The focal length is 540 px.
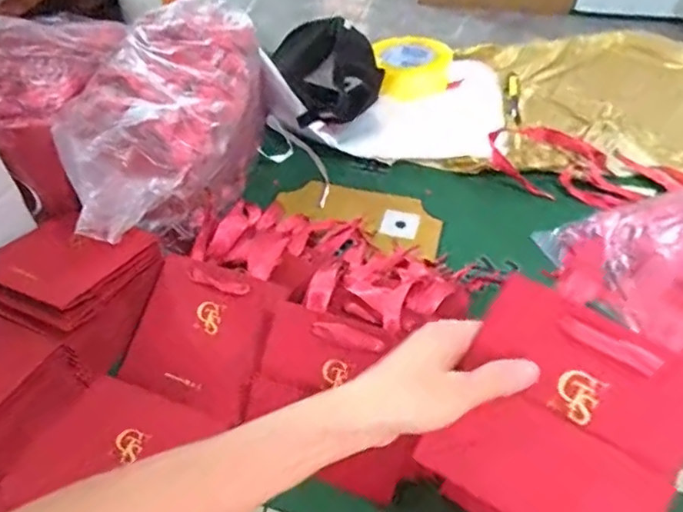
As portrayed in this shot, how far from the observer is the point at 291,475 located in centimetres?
31.4

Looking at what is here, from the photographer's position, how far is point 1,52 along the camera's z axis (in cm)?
53.1

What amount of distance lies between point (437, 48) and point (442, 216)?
327 mm

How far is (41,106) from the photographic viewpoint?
1.828 ft

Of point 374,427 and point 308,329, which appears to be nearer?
point 374,427

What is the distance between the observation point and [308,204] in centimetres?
69.1

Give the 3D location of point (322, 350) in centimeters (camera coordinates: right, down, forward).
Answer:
(-1.8, 8.3, 46.2)

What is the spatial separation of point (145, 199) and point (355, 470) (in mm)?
309

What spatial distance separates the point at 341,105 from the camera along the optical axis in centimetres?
75.5

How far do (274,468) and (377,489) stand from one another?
0.566 ft

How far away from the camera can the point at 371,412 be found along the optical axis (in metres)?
0.318

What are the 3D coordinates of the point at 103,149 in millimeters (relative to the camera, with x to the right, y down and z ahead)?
(-219, -97, 474)

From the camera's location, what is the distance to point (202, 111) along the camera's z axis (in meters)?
0.546

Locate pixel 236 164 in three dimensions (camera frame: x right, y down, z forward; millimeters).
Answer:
(-138, -116, 686)

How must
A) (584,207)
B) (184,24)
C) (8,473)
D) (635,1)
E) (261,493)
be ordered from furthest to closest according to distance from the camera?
(635,1), (584,207), (184,24), (8,473), (261,493)

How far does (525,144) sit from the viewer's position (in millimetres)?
751

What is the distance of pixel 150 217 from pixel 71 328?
159 millimetres

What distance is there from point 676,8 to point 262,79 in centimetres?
185.2

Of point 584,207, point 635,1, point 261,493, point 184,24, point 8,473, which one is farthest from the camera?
point 635,1

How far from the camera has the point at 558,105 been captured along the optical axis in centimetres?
82.3

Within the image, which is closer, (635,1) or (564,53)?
(564,53)

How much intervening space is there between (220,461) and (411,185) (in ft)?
1.616
